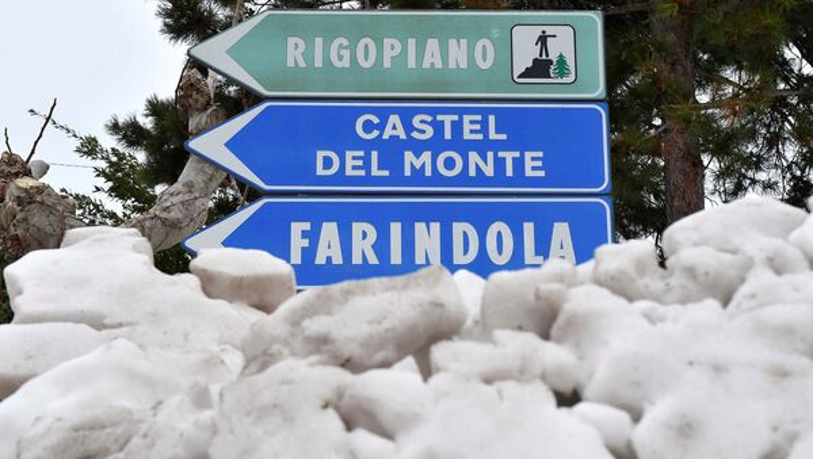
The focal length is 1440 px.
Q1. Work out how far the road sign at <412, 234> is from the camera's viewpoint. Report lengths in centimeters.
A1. It's 492.8cm away.

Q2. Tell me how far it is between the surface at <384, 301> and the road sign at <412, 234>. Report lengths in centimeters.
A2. 202.9cm or so.

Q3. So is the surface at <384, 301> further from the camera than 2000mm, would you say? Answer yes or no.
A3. yes

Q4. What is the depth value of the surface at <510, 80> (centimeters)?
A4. I'd estimate 519.6cm.

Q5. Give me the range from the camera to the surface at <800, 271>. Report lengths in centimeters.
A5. Roughly 288.5cm.

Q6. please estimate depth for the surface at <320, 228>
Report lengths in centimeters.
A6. 493.7cm, roughly.

